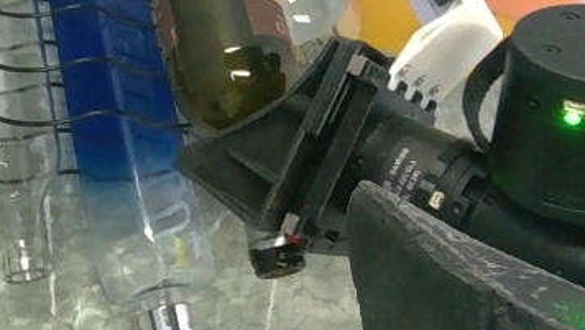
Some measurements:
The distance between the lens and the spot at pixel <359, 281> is 14.7 cm.
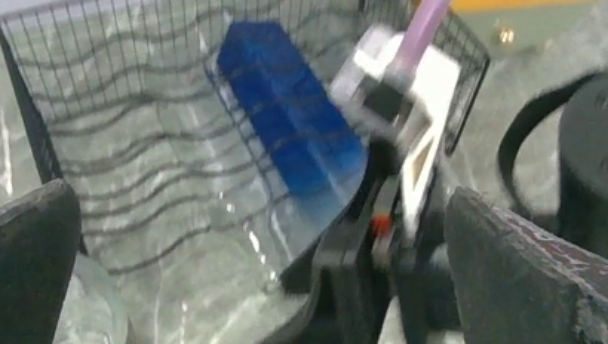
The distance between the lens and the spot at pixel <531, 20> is 67.4 cm.
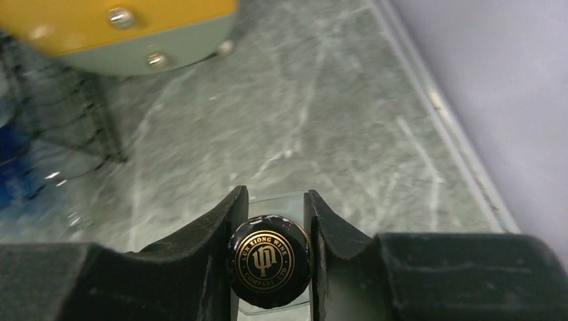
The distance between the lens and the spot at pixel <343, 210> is 36.5 cm.
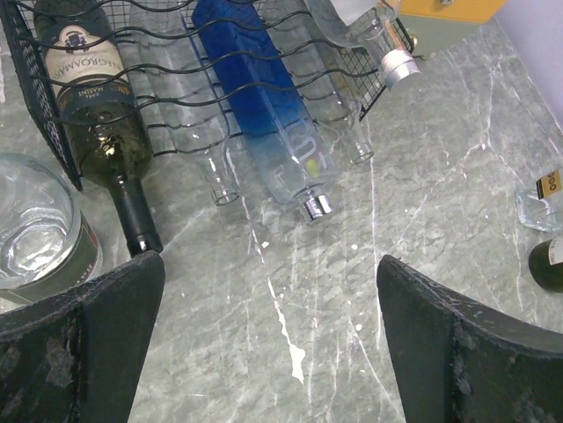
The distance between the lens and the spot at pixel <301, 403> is 38.5 cm.
